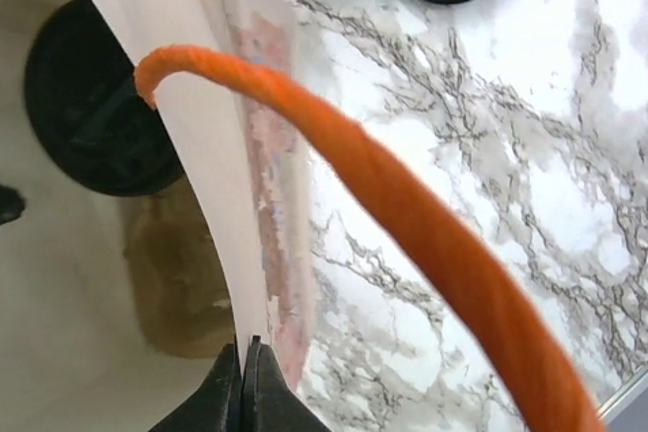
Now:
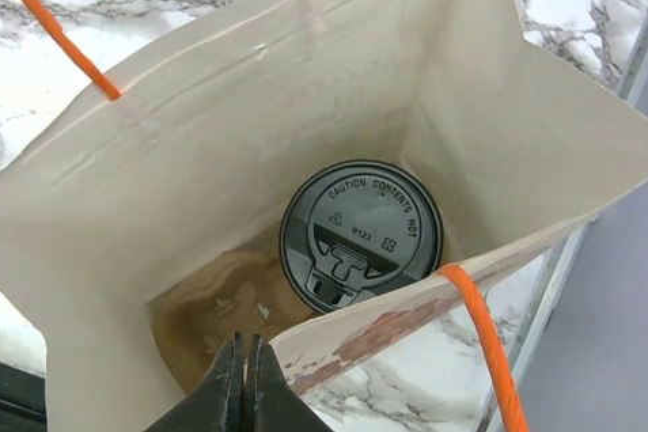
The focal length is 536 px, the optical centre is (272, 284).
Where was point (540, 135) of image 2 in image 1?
out of view
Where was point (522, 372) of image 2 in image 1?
out of view
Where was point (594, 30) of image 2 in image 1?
out of view
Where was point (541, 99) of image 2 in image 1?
out of view
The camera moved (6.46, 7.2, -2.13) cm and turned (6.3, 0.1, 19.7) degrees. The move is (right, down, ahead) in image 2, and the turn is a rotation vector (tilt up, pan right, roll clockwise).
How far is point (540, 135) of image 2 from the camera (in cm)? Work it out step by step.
In image 1: out of view, so can't triangulate
Depth by eye ≈ 20.3 cm
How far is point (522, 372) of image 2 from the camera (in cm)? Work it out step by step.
In image 1: out of view, so can't triangulate
Depth by eye ≈ 46.1 cm
